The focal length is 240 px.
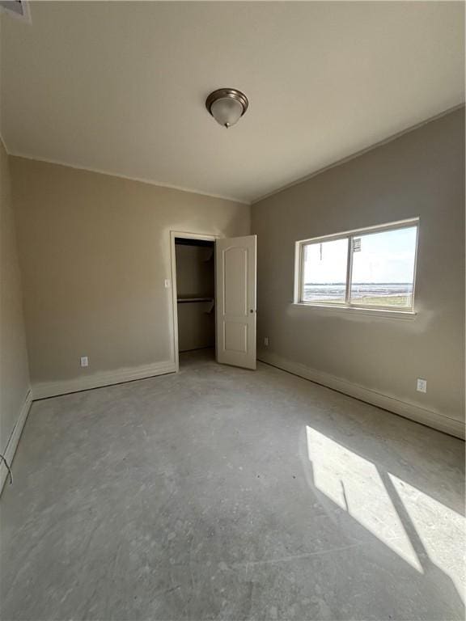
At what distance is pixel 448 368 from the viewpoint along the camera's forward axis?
1.99 m

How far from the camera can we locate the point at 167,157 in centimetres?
256

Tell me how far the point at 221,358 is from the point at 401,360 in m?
2.46

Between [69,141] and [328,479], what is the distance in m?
3.56

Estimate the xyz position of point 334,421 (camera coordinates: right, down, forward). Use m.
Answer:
(0.95, 1.04, 2.19)

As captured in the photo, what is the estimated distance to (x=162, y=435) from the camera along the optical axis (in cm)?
202

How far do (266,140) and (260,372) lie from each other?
9.29 feet

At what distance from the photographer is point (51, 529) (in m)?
1.23

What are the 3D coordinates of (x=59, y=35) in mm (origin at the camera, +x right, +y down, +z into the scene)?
(-958, -1517, 1300)

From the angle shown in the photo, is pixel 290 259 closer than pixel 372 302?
No

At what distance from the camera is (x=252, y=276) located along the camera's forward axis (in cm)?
342

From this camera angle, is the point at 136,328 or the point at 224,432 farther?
the point at 136,328

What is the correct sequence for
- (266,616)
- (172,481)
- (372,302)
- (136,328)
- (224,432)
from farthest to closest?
(136,328) > (372,302) > (224,432) > (172,481) > (266,616)

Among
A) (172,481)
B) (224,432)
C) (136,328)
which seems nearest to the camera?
(172,481)

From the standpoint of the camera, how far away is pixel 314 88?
65.5 inches

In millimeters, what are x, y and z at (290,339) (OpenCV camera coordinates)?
(835, 420, 3443)

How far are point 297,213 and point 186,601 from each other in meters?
3.56

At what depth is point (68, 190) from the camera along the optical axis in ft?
8.82

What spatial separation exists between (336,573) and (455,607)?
437 mm

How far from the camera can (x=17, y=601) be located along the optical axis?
935mm

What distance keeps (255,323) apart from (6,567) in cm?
294

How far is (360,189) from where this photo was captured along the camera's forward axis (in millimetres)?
2502

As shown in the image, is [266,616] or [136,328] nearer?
[266,616]
